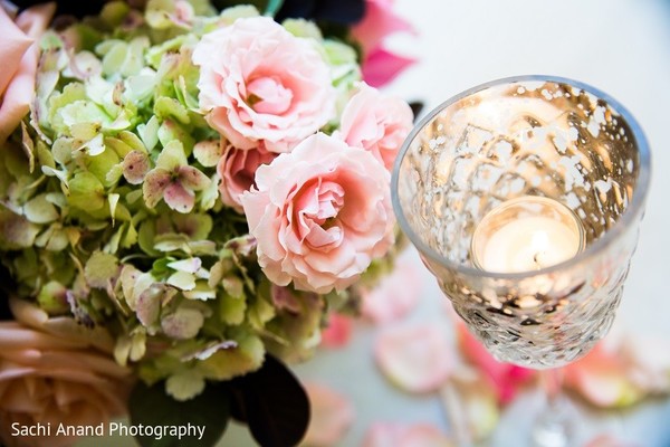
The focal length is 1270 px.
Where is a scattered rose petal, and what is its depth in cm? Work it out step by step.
Location: (493, 367)
Endpoints: (456, 326), (518, 389)
Size in the image = √((518 − 456)² + (389 − 326)²) = 88 px
Actual size ≈ 3.9 cm
Distance = focal length × actual size ÷ size in the image = 1270 × 3.9 ÷ 88 = 56.3 cm
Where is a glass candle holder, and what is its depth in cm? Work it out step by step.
Location: (548, 221)
Endpoints: (508, 78), (548, 367)
Size in the image = √((548 − 508)² + (367 − 78)²) = 292 px
Actual size ≈ 9.9 cm
Distance = focal length × actual size ÷ size in the image = 1270 × 9.9 ÷ 292 = 43.1 cm
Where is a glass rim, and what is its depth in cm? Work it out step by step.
Location: (587, 249)
Endpoints: (391, 200), (650, 164)
Size in the image = √((650 − 391)² + (200 − 164)²) = 261 px
Actual size ≈ 7.9 cm
Distance = focal length × actual size ÷ size in the image = 1270 × 7.9 ÷ 261 = 38.4 cm
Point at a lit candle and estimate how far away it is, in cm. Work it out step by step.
Location: (526, 236)
Endpoints: (472, 246), (582, 226)
Size in the image = √((582 − 472)² + (246 − 226)²) = 112 px
Actual size ≈ 3.9 cm
Distance = focal length × actual size ÷ size in the image = 1270 × 3.9 ÷ 112 = 44.2 cm
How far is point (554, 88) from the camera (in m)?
0.424
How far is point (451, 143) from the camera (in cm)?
43.6
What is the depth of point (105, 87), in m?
0.444
